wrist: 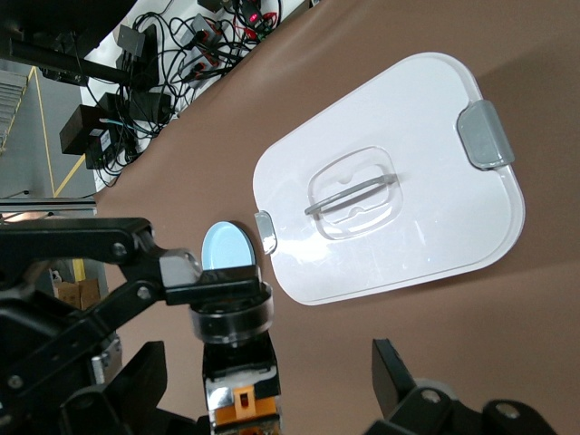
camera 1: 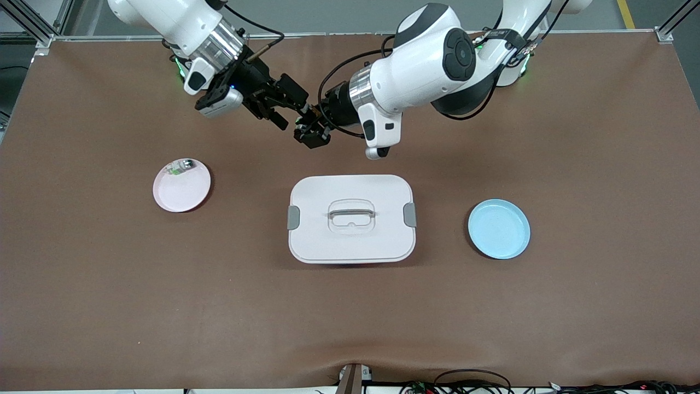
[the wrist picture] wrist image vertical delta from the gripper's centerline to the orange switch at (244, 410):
down 22 millimetres
